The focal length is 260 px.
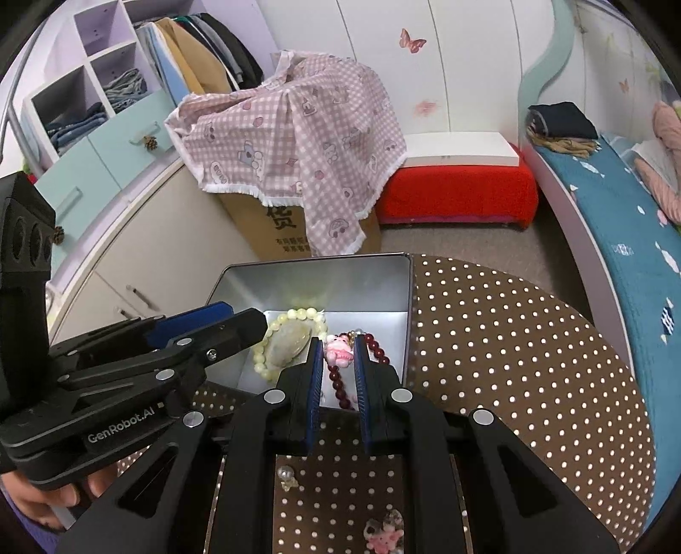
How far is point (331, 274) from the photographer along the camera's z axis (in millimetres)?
181

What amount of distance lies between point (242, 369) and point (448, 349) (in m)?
0.168

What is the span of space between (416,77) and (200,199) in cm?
109.8

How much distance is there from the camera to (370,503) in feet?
0.403

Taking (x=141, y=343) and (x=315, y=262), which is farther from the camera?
(x=315, y=262)

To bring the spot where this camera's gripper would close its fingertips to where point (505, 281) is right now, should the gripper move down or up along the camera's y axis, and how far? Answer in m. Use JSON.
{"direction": "up", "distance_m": 0.038}

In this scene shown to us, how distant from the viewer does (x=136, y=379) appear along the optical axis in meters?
0.065

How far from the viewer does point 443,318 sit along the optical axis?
19.1 cm

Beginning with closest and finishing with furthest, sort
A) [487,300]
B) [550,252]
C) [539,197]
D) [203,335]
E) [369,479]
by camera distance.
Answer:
[203,335], [369,479], [487,300], [550,252], [539,197]

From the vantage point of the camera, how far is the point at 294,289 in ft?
0.672

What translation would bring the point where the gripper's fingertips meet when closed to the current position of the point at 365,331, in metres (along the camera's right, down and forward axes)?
(0.022, 0.001, 0.073)

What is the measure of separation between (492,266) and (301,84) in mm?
1010

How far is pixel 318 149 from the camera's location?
0.599 m

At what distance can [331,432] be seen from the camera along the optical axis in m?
0.162

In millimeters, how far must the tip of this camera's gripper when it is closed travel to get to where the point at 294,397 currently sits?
50

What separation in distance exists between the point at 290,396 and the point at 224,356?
0.046m

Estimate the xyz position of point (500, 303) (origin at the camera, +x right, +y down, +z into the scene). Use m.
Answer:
(0.132, 0.015, 0.181)

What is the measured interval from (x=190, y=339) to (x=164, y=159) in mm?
959

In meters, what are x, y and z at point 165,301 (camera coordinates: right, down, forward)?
(-0.530, 0.053, 0.700)

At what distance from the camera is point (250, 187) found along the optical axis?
2.389ft

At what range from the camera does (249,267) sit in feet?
0.630

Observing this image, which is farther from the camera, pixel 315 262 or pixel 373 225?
pixel 373 225

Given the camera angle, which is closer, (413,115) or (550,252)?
(550,252)

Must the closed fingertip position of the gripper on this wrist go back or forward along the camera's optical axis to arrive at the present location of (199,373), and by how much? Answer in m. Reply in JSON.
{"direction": "back", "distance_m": 0.038}

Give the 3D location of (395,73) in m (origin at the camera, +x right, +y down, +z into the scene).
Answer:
(0.283, -0.997, 0.931)

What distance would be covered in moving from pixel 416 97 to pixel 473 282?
1247 millimetres

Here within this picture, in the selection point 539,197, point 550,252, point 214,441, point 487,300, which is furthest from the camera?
point 539,197
